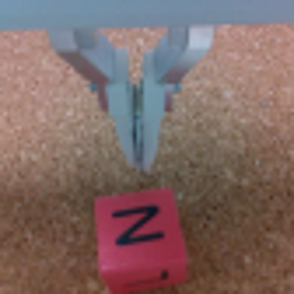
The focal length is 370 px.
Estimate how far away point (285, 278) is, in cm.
17.4
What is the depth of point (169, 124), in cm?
22.7
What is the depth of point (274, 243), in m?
0.183
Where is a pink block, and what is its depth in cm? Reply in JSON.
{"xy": [141, 243], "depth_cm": 15.0}
